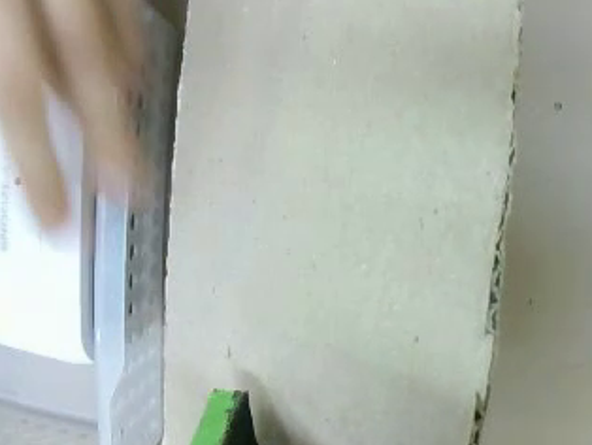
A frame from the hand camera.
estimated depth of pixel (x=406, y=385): 4.3 in
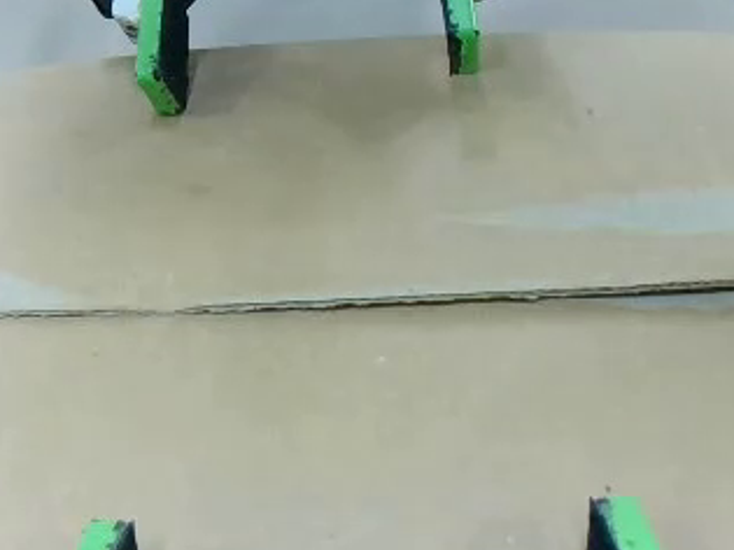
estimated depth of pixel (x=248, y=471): 6.8 in
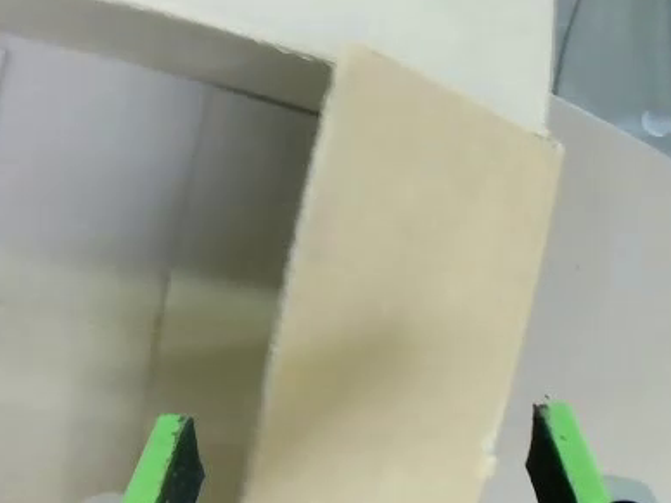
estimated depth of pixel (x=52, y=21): 8.5 in
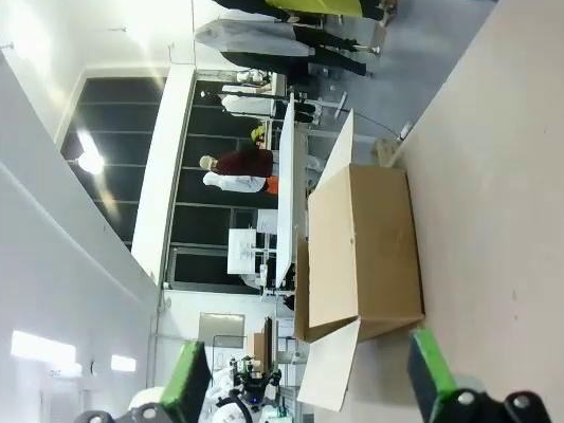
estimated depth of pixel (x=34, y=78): 140.4 in
